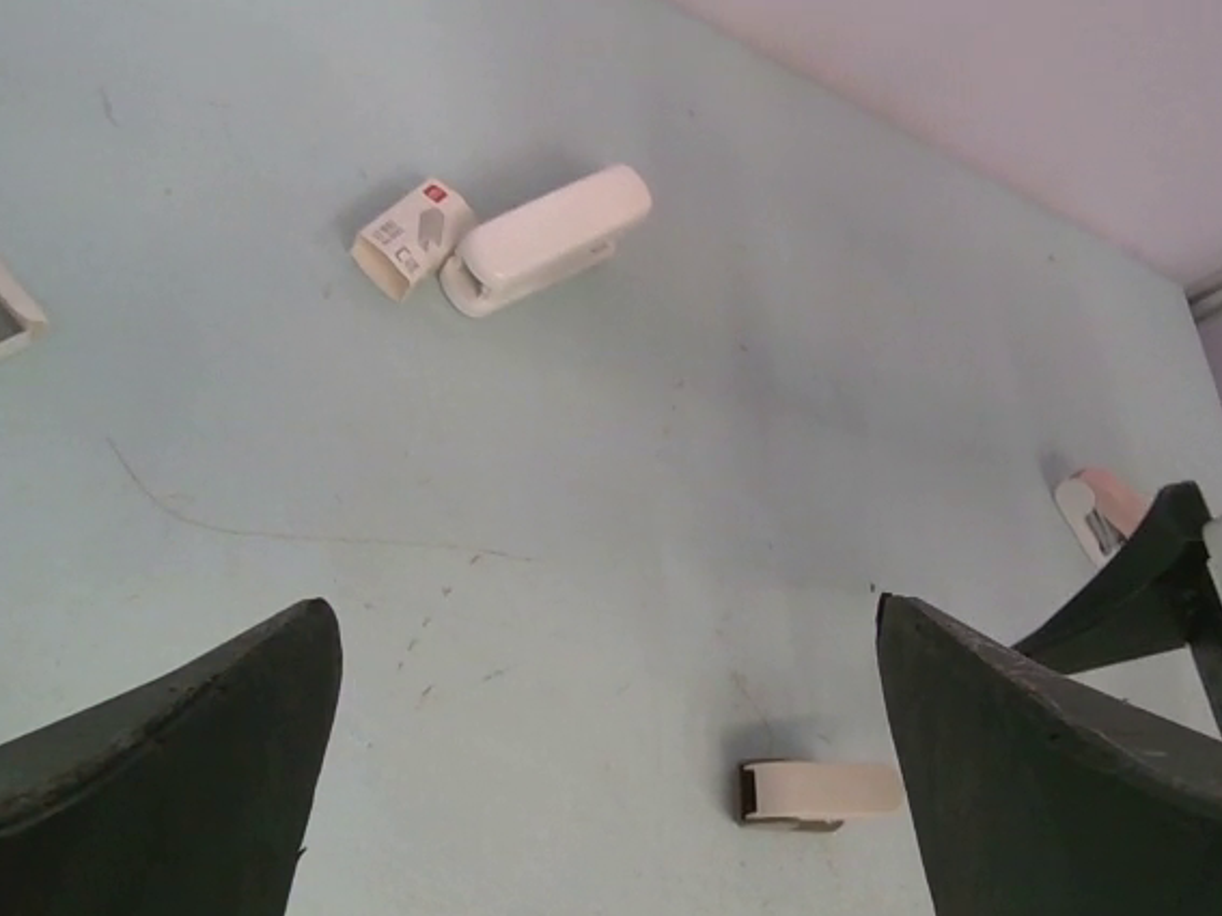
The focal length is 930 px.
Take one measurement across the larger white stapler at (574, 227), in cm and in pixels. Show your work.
Real size ≈ 11.0 cm
Opposite edges: (442, 289), (649, 193)
Size in the image = sqrt((649 - 442)^2 + (289 - 193)^2) = 228 px
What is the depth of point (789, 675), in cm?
44.6
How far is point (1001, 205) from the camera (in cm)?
74.0
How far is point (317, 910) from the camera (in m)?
0.301
